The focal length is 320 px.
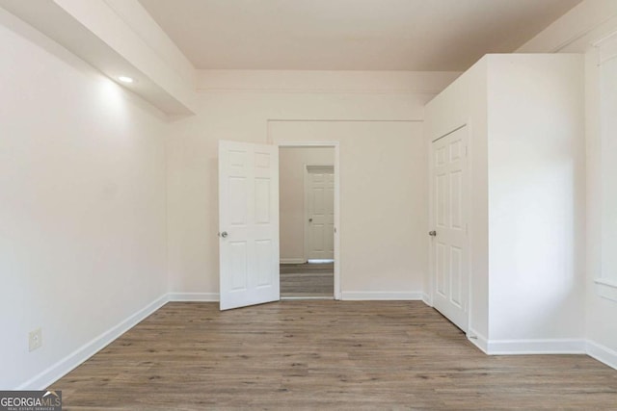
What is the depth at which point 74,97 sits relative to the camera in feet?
7.82

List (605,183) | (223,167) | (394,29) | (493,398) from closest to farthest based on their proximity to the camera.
(493,398), (605,183), (394,29), (223,167)

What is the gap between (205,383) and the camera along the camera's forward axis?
216 cm

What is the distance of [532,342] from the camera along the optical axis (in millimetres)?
2568

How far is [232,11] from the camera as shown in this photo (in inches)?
107

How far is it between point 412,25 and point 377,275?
2.79m

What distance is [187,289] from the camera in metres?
4.00

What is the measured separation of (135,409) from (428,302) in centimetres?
312

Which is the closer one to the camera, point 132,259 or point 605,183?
point 605,183

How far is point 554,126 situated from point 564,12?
42.2 inches

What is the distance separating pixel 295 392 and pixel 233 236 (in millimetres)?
2024

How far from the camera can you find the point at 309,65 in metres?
3.84

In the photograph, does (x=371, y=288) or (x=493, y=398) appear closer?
(x=493, y=398)

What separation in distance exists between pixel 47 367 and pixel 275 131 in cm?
307

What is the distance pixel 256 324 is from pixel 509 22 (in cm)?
373

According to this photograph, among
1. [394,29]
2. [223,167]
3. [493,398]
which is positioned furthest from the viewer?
[223,167]

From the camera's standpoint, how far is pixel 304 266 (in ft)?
20.6

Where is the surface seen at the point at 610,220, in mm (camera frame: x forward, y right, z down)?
(2387, 2254, 115)

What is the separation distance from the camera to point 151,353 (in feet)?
8.54

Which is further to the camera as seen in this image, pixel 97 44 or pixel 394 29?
pixel 394 29

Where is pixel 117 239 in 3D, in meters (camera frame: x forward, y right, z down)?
(2.94, -1.76, 0.31)

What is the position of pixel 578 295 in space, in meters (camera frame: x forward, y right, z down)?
(2.56, 2.16, 0.72)

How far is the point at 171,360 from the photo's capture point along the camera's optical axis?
249cm
